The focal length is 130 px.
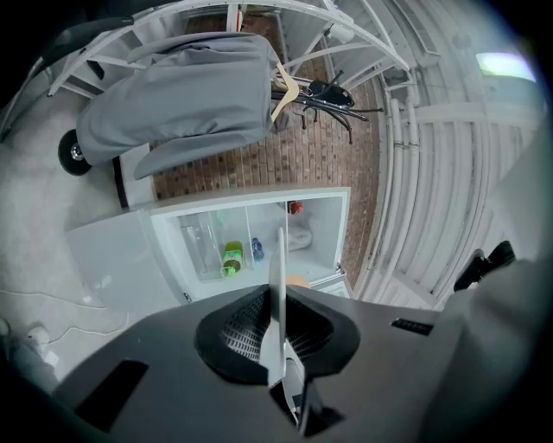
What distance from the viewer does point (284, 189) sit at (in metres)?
0.530

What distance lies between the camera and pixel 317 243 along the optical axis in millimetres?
790

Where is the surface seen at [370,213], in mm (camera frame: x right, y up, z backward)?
(1113, 93, -1340)

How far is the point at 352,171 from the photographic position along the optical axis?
1.113 metres

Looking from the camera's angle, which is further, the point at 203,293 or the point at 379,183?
the point at 379,183

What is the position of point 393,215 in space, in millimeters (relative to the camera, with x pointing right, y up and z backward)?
(1277, 58, -1132)

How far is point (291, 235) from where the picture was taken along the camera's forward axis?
0.851m

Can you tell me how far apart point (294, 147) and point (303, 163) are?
0.150 metres

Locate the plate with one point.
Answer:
(277, 259)

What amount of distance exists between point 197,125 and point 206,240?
49.0cm

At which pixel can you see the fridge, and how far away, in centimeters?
(200, 252), 57.6 centimeters

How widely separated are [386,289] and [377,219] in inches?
39.38

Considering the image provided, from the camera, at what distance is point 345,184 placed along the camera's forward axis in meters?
1.137

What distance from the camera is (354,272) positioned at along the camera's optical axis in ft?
5.431

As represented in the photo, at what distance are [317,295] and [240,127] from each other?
0.569 m

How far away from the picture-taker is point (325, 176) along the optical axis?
106.7 centimetres

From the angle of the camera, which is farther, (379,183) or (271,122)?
(379,183)

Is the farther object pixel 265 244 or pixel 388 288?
pixel 388 288

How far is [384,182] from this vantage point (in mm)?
1176
